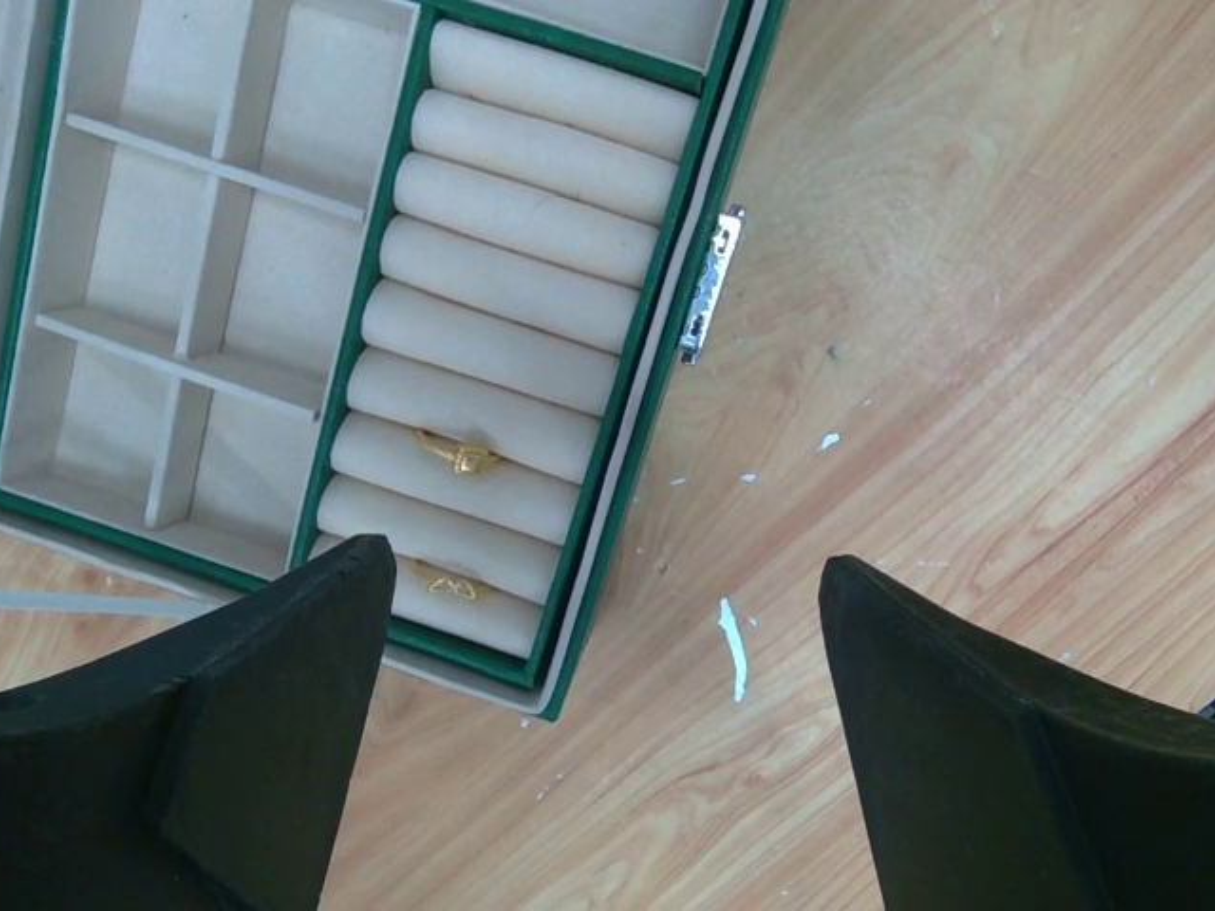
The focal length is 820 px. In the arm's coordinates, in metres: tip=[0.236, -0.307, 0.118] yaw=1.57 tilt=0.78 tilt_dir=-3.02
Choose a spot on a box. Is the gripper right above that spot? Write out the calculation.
Box: pixel (188, 141)
Where the gripper would land: (633, 519)
Error right in the picture ≈ -0.116 m
Error up in the picture ≈ 0.093 m
Picture right, in the arm's axes = (cos(yaw), sin(yaw)) = (cos(1.57), sin(1.57)) = (0.001, 1.000)
Picture up, in the arm's axes = (-sin(yaw), cos(yaw)) = (-1.000, 0.001)
Move = error right × picture right + error up × picture up = -0.116 × (0.001, 1.000) + 0.093 × (-1.000, 0.001) = (-0.093, -0.116) m
New position = tip + move = (0.236, -0.307) + (-0.093, -0.116) = (0.143, -0.423) m
Distance to move = √((-0.093)² + (-0.116)²) = 0.149 m
Lined up (within 0.02 m)? 0.149 ≥ 0.02, so no
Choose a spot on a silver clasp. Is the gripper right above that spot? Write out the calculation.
Silver clasp: pixel (731, 223)
Where the gripper would land: (633, 519)
Error right in the picture ≈ 0.021 m
Error up in the picture ≈ 0.069 m
Picture right, in the arm's axes = (cos(yaw), sin(yaw)) = (cos(1.57), sin(1.57)) = (0.001, 1.000)
Picture up, in the arm's axes = (-sin(yaw), cos(yaw)) = (-1.000, 0.001)
Move = error right × picture right + error up × picture up = 0.021 × (0.001, 1.000) + 0.069 × (-1.000, 0.001) = (-0.069, 0.021) m
New position = tip + move = (0.236, -0.307) + (-0.069, 0.021) = (0.167, -0.286) m
Distance to move = √((-0.069)² + 0.021²) = 0.072 m
Lined up (within 0.02 m)? 0.072 ≥ 0.02, so no
